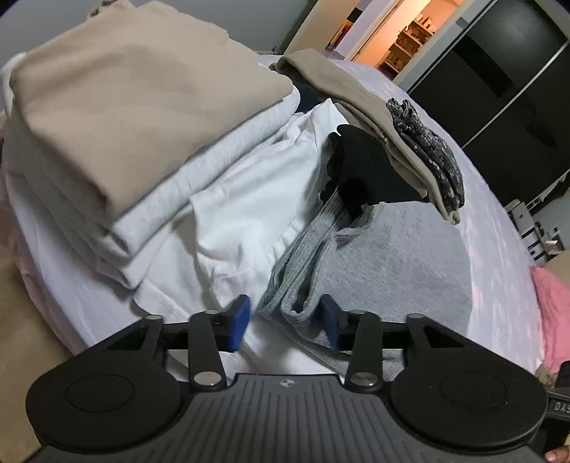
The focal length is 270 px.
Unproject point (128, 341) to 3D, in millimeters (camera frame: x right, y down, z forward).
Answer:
(-52, 34, 71)

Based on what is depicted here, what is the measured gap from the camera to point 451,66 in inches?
65.15

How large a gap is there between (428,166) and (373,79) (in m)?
0.832

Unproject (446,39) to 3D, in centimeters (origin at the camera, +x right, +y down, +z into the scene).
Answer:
(140.3, -173.6, 150.3)

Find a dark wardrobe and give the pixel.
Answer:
[499,71]

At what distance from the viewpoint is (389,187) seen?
0.737 feet

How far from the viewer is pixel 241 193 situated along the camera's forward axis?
183 mm

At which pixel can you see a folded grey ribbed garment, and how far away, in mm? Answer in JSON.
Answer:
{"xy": [392, 256], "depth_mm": 180}

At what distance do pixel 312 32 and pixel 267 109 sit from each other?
84.49 inches

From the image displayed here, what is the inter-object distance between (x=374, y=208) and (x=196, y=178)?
0.430 ft

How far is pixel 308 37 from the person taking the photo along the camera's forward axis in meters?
1.731

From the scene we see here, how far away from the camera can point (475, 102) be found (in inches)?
67.22

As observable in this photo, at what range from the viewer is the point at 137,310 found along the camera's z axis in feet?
0.556

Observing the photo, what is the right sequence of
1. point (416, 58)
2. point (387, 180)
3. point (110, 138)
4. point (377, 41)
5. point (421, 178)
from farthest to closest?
point (377, 41) > point (416, 58) > point (421, 178) > point (387, 180) > point (110, 138)

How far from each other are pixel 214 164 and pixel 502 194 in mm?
2848

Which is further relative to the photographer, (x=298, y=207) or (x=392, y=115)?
(x=392, y=115)

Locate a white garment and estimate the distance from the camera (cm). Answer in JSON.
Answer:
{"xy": [242, 213], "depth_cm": 18.0}

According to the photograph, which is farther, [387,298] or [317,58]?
[317,58]

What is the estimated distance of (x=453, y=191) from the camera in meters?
0.471

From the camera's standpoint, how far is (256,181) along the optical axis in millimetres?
190
